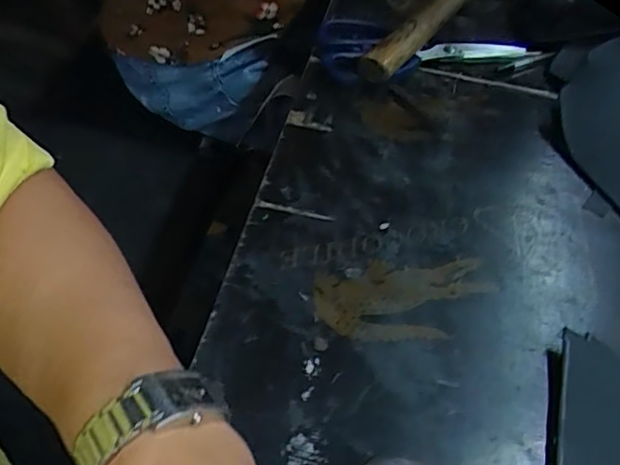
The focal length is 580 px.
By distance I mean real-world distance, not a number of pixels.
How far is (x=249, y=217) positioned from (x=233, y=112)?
319mm

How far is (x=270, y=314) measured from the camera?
12.60 inches

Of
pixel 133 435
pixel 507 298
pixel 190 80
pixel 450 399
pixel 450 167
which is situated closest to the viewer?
pixel 133 435

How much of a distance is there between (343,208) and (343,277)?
5.2 centimetres

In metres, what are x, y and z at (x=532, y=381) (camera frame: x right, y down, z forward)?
(0.118, 0.079, 0.308)

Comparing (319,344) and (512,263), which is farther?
(512,263)

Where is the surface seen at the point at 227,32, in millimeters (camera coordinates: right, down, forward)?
(-92, -223, 645)

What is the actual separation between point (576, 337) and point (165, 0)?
54.8cm

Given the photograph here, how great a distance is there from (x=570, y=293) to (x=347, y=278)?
132mm

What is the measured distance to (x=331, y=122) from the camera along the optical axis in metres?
0.413

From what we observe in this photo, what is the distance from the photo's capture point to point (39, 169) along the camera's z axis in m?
0.293

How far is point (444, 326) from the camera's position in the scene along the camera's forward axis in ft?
1.060

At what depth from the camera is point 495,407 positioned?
295mm

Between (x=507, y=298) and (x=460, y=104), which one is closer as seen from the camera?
(x=507, y=298)

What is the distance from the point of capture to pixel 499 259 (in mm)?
348

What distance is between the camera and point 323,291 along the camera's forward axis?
0.330 meters

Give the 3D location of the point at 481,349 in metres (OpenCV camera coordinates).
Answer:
(0.093, 0.063, 0.315)

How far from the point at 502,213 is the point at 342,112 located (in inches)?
5.46

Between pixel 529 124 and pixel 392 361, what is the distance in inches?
8.32

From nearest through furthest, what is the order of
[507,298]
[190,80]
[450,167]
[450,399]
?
[450,399] → [507,298] → [450,167] → [190,80]

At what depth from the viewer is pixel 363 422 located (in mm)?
286

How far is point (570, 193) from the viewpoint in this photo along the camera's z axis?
1.258ft
